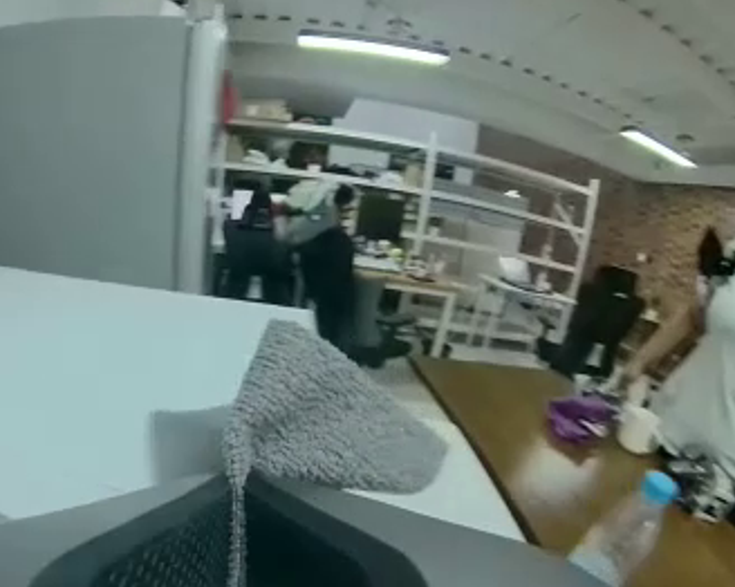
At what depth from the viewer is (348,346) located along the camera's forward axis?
1.85 metres

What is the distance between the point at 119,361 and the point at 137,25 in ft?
2.50

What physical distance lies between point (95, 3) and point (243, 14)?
2.69 metres

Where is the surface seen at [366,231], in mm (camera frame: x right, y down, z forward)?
(1, -576, 3258)

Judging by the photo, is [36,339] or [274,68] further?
[274,68]

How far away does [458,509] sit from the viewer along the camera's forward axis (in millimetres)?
463

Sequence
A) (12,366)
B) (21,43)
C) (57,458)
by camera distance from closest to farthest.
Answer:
(57,458), (12,366), (21,43)

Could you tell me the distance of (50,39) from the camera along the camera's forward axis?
417mm

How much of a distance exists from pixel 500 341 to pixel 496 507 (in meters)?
4.12

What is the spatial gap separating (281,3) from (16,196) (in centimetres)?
348.6

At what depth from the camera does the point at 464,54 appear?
3691 millimetres

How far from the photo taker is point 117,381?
186 millimetres

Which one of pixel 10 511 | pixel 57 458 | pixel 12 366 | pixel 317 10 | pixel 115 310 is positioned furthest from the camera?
pixel 317 10

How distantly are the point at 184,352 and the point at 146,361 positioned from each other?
0.04 m

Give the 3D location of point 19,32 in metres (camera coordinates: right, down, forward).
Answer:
(-0.704, -0.625, 0.373)

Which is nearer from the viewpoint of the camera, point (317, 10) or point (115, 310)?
point (115, 310)

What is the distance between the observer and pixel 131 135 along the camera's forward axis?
22.18 inches

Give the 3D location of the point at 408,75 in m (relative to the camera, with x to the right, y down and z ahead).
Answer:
(0.658, -2.637, 3.957)

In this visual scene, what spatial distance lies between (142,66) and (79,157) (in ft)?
0.82

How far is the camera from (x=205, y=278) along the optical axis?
71.4 cm

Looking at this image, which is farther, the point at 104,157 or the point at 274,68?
the point at 274,68

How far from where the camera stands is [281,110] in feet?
10.32

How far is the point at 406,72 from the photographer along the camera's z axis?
12.923 feet
